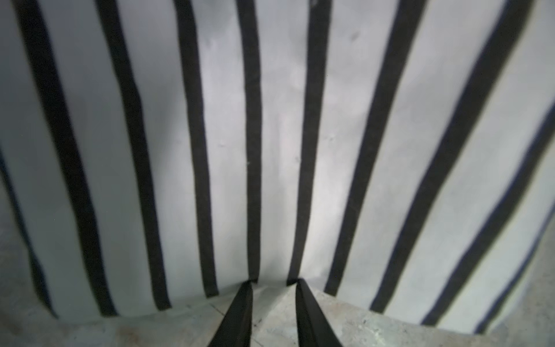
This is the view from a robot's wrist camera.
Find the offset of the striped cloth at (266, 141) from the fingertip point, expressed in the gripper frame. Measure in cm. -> Left 0 centimeters, up 7 centimeters, forward 1 centimeter.
